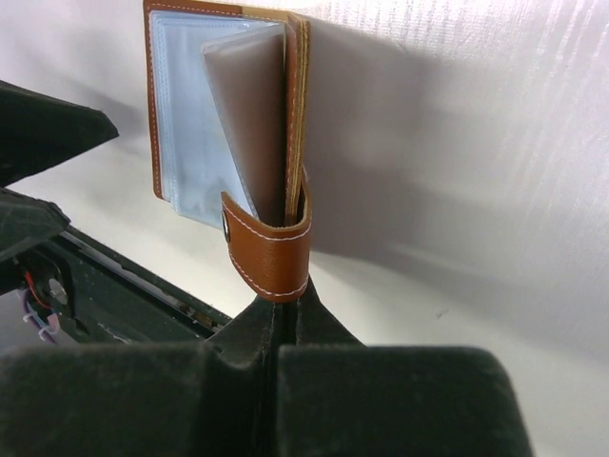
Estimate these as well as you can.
Fingertips to the leather cover at pixel (269,254): how far? A rough figure will do. Distance is 6cm.
how far r the fingers from the wallet at pixel (226,66)
A rough figure will do. Distance is 8cm.
